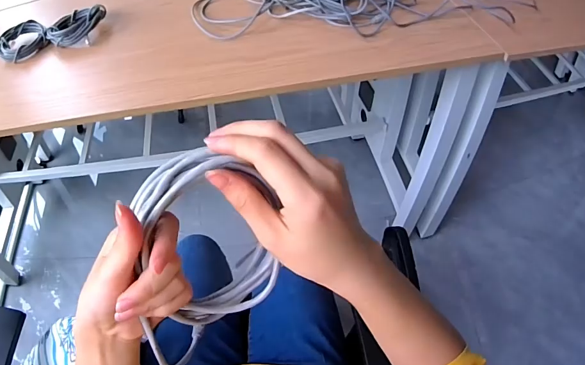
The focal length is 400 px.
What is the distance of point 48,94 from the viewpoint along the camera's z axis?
582 mm

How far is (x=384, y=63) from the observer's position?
66.9cm

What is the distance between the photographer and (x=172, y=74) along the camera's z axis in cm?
62.4

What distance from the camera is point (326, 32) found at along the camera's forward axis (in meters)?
0.700

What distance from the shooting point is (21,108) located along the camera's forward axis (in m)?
0.558

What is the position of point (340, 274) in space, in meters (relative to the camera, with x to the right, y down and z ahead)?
(0.033, 0.059, 0.251)

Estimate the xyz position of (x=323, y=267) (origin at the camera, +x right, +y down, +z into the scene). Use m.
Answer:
(0.021, 0.053, 0.245)

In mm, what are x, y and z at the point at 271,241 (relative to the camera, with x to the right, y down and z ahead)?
(-12, 35, 238)

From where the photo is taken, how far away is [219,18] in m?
0.732

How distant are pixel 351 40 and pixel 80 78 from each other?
0.502 metres

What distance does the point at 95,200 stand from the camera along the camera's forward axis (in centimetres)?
141.6

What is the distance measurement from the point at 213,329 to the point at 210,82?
1.307 ft

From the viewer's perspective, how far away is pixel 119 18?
2.533ft

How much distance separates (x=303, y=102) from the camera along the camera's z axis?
222.9 cm
